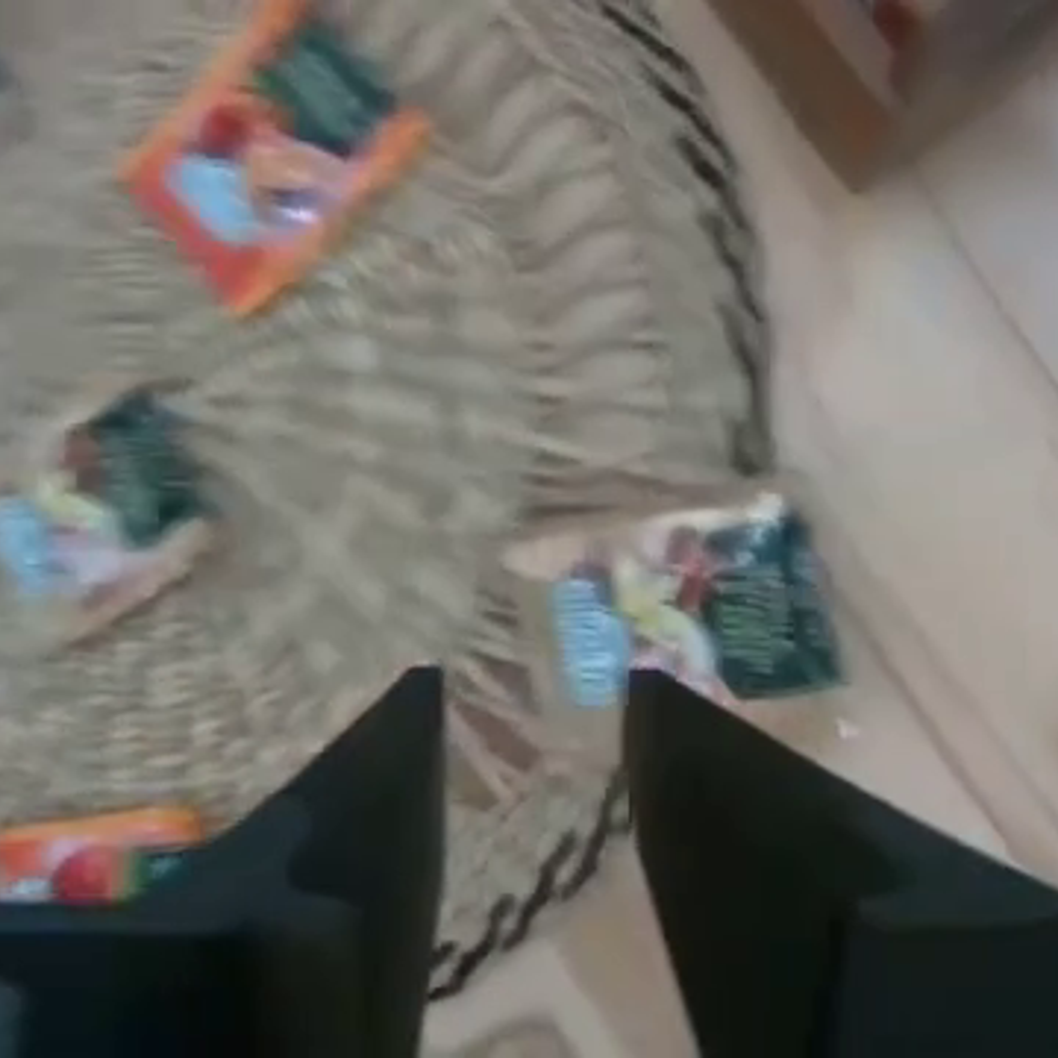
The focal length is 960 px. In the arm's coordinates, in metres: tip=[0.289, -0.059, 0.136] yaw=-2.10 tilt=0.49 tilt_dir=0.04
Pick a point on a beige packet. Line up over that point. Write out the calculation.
Beige packet: pixel (695, 601)
Going straight down, the gripper lands at: (638, 635)
Offset right in the image ≈ 0.013 m
Offset up in the image ≈ 0.009 m
Image right, in the arm's axes = (cos(yaw), sin(yaw)) = (cos(-2.10), sin(-2.10)) = (-0.505, -0.863)
Image up, in the arm's axes = (-sin(yaw), cos(yaw)) = (0.863, -0.505)
Move = offset right × image right + offset up × image up = 0.013 × (-0.505, -0.863) + 0.009 × (0.863, -0.505) = (0.001, -0.016) m
New position = tip + move = (0.289, -0.059) + (0.001, -0.016) = (0.290, -0.075) m
Distance to move = √(0.001² + (-0.016)²) = 0.016 m
Lined up already (within 0.02 m)? 0.016 < 0.02, so yes
